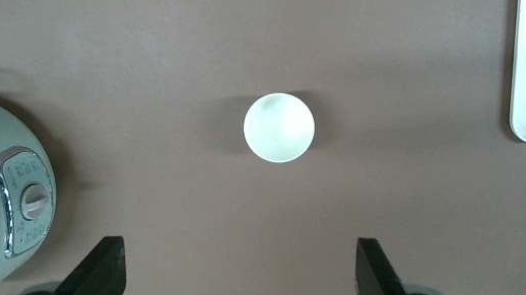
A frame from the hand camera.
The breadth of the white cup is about 7.6 cm.
